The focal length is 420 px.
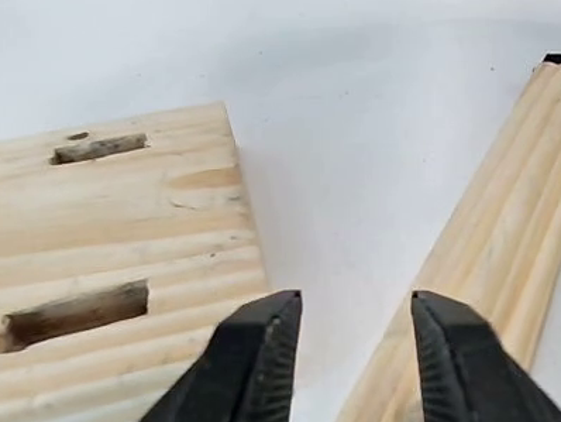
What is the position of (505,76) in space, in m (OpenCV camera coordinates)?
(0.136, -0.081, 0.252)

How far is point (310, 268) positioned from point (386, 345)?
52 mm

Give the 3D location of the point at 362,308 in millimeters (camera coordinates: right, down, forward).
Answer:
(28, 34, 142)

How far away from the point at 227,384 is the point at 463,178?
6.27 inches

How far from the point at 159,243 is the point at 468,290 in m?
0.098

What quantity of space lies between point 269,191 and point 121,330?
4.01 inches

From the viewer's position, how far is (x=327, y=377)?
12.3 cm

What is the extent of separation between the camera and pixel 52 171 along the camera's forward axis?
178mm

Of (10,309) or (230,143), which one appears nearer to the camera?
(10,309)

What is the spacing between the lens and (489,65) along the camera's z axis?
0.875ft

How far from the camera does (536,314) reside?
11.6 centimetres

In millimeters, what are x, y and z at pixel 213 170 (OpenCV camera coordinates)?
(-24, -14, 166)

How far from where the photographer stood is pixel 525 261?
0.129 m

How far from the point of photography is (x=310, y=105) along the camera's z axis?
0.262 metres

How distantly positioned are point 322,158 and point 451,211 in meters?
0.072

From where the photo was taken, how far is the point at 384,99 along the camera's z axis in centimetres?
25.4

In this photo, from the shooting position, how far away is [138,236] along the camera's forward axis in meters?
0.143

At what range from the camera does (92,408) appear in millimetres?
106

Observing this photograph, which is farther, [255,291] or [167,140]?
[167,140]

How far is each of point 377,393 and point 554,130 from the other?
0.148 metres

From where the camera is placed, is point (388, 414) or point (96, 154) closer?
point (388, 414)
